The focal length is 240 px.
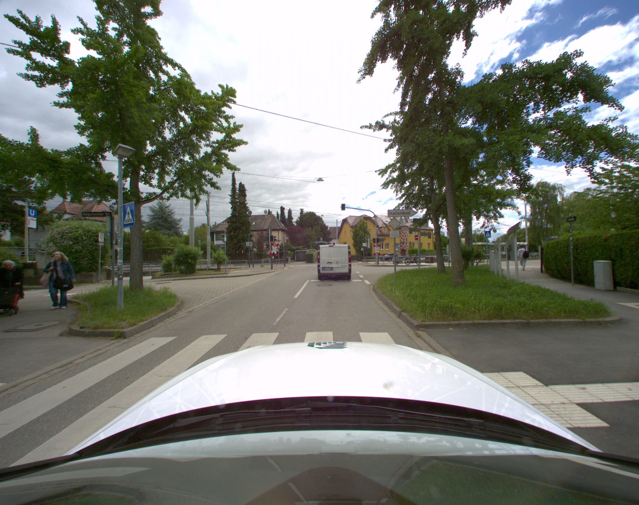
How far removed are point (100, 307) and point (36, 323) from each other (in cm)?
112

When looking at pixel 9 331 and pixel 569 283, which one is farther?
pixel 569 283

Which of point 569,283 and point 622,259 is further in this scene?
point 569,283

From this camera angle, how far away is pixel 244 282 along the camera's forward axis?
13.5 m

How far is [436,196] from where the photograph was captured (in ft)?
42.0

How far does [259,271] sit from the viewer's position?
20102 millimetres

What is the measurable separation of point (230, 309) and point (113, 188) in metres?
5.72

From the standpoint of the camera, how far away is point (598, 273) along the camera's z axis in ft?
27.2

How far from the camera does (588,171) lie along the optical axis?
6.06 m

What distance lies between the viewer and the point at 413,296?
5752 mm

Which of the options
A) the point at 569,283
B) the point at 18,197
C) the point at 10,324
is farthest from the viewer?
the point at 18,197

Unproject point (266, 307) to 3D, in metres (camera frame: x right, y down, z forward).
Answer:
(-1.61, 1.57, 6.70)

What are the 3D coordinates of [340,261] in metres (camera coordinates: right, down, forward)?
(0.86, 0.56, 12.46)

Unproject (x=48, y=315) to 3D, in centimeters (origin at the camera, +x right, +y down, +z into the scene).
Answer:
(-735, 168, 637)

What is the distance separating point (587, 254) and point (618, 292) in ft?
7.87

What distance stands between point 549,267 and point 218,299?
16967mm

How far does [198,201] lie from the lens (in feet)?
33.2

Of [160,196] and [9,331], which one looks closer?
[9,331]

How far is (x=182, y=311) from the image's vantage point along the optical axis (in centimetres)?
680

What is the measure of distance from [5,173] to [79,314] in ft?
13.3

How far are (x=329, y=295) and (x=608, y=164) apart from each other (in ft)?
26.1

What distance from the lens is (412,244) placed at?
6327 cm

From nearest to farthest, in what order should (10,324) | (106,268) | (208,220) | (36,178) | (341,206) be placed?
(10,324) → (36,178) → (106,268) → (341,206) → (208,220)
